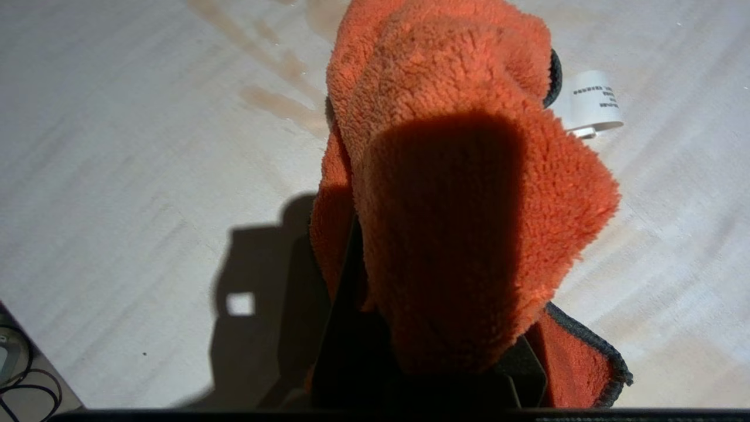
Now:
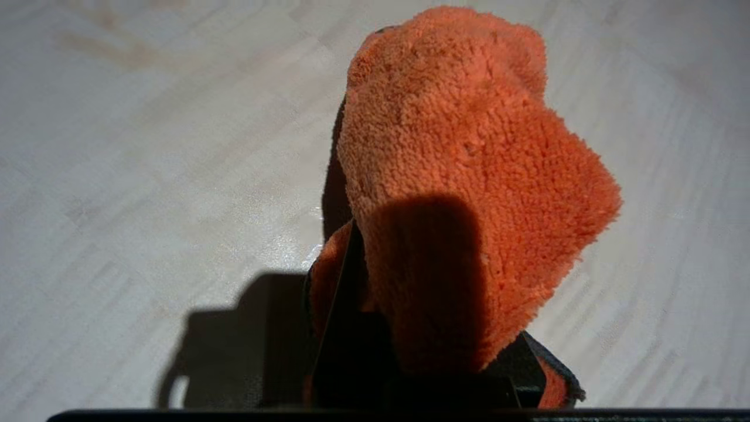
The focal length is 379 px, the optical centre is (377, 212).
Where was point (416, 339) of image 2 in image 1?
on the gripper
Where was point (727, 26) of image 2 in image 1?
out of view
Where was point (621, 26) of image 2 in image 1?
out of view
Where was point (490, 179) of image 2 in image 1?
moved
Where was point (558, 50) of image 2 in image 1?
out of view
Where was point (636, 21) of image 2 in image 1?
out of view
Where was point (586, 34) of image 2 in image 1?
out of view
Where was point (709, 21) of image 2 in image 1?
out of view
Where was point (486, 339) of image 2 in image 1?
on the gripper
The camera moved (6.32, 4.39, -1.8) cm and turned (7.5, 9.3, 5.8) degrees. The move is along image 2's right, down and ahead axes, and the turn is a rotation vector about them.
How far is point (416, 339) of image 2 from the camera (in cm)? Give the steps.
In image 1: it moves with the camera, so can't triangulate
Estimated depth ≈ 6.2 cm
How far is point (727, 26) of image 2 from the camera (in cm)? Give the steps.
In image 1: out of view, so can't triangulate
Estimated depth ≈ 17.5 cm
